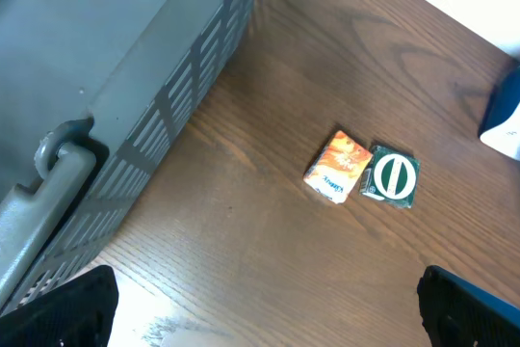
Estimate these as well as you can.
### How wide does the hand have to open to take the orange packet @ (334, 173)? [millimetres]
Something like 53mm.

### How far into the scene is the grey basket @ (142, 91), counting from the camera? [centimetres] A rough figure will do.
About 18cm from the camera.

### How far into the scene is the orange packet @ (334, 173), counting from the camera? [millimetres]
The depth is 369mm.

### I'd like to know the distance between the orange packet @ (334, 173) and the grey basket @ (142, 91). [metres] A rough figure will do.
About 0.25m, straight-line.

